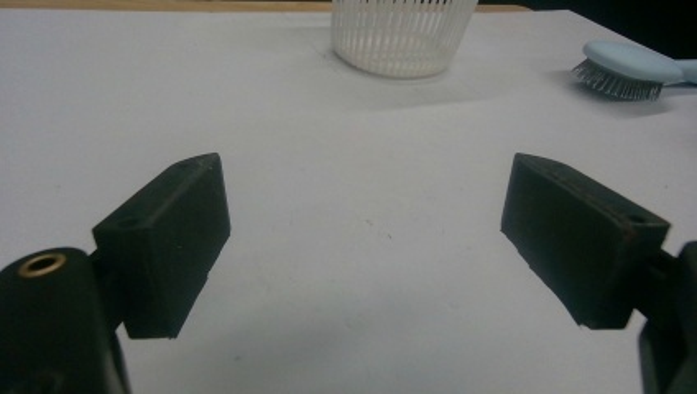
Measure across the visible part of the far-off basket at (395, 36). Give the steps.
Actual span ≈ 11.9 cm
Edge pixels: (332, 38), (461, 38)
Span in the image = 461 - 332 = 129 px
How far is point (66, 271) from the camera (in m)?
0.061
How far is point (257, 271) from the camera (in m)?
0.164
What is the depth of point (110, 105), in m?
0.235
